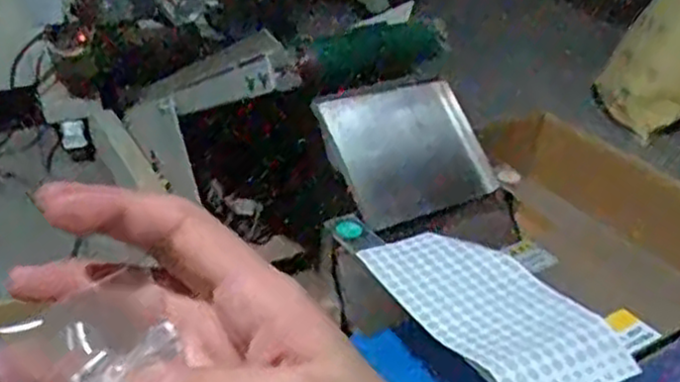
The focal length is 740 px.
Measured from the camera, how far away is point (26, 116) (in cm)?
151.2

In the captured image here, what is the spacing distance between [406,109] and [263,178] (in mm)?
375

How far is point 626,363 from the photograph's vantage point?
58.3 cm

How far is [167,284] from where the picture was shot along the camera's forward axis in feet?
0.98

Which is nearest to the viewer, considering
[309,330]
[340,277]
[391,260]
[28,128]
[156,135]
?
[309,330]

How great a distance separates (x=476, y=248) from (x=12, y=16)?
1.12m

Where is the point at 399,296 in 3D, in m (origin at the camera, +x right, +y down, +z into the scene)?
(0.052, 0.092, 0.650)

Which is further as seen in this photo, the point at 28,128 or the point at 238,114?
the point at 28,128

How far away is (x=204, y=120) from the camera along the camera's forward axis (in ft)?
3.68

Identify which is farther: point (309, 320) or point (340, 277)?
point (340, 277)

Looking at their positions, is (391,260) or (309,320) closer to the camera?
(309,320)

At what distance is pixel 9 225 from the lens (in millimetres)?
1396

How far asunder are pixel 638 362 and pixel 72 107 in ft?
4.04

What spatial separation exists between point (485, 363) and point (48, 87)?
3.969ft

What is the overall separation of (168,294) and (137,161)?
3.569 ft

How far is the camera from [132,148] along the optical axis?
1.36 meters

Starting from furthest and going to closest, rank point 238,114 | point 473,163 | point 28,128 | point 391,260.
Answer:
1. point 28,128
2. point 238,114
3. point 473,163
4. point 391,260

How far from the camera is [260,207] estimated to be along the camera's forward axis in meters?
1.18

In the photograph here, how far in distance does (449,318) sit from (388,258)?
92 millimetres

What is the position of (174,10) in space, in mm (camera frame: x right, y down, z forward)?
(-289, -316, 1301)

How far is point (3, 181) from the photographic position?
1.39 m

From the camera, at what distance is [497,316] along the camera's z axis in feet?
2.04

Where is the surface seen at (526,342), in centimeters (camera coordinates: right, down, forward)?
(14.6, 11.9, 58.4)
